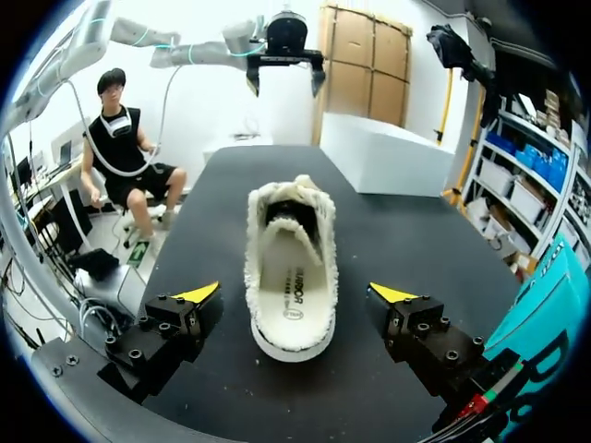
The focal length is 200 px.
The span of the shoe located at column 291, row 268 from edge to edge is three inches.
